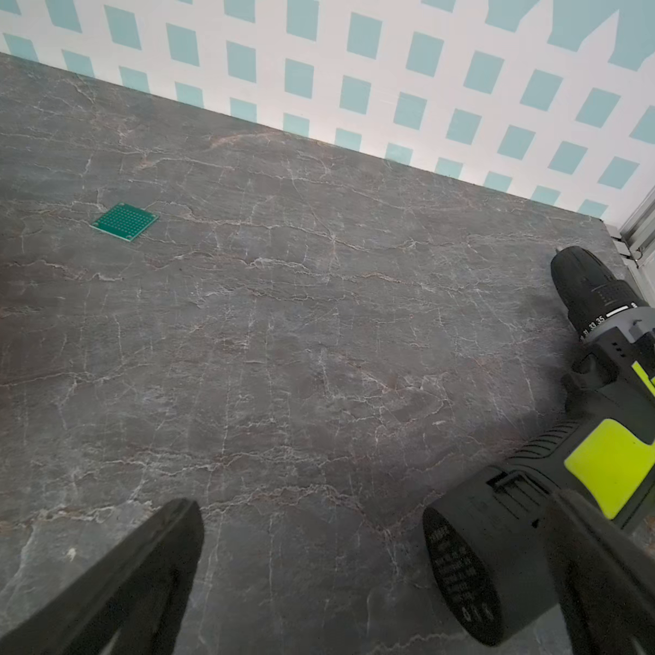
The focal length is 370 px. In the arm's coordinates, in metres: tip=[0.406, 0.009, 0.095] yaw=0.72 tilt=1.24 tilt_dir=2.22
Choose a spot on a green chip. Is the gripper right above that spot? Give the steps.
Green chip: pixel (126, 219)
Going straight down, the gripper lands at: (332, 590)
Gap right in the image ≈ -0.166 m
Gap up in the image ≈ 0.196 m
Image right, in the arm's axes = (cos(yaw), sin(yaw)) = (cos(0.72), sin(0.72)) = (0.752, 0.659)
Image up, in the arm's axes = (-sin(yaw), cos(yaw)) = (-0.659, 0.752)
Move = gap right × image right + gap up × image up = -0.166 × (0.752, 0.659) + 0.196 × (-0.659, 0.752) = (-0.254, 0.038) m
Target = tip + move = (0.406, 0.009) + (-0.254, 0.038) = (0.152, 0.047) m
Distance to move = √((-0.254)² + 0.038²) = 0.257 m
Lined up (within 0.02 m)? 0.257 ≥ 0.02, so no
